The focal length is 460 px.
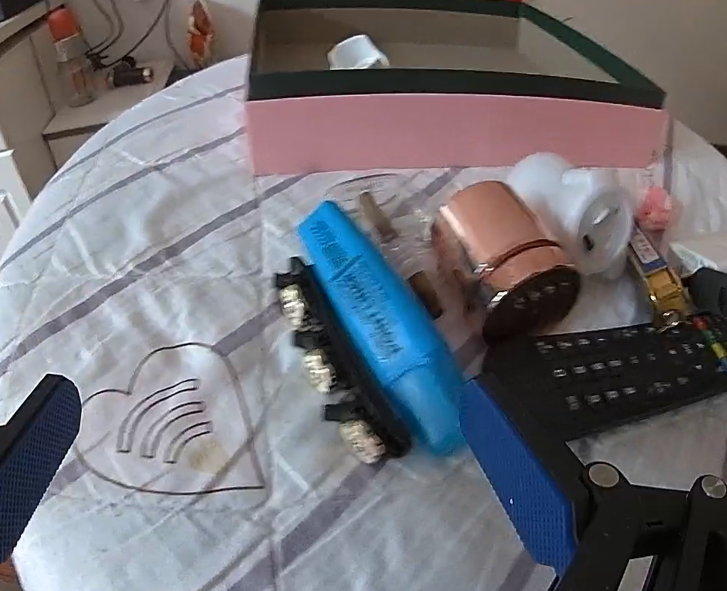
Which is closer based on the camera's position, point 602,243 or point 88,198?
point 602,243

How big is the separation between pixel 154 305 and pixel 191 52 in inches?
46.69

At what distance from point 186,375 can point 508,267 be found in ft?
0.39

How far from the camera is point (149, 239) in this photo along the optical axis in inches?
7.79

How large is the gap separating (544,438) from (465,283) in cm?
8.6

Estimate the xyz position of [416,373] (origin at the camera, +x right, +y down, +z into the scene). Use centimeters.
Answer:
(1.7, 2.4, 14.1)

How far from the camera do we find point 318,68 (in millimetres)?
351

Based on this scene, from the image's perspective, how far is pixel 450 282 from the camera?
0.592 feet

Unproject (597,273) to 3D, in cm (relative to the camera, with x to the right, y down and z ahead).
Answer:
(10.7, -0.7, 18.8)

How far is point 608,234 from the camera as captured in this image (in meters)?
0.18

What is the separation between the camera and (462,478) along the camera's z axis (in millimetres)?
135

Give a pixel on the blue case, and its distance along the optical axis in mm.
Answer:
(377, 329), 151 mm

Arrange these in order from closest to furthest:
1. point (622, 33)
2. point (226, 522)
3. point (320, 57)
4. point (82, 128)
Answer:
point (226, 522)
point (320, 57)
point (82, 128)
point (622, 33)

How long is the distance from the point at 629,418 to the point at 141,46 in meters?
1.42

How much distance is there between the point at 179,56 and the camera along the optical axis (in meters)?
1.14

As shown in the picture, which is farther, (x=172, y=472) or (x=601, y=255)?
(x=601, y=255)

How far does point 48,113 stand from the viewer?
879mm

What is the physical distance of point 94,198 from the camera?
217mm
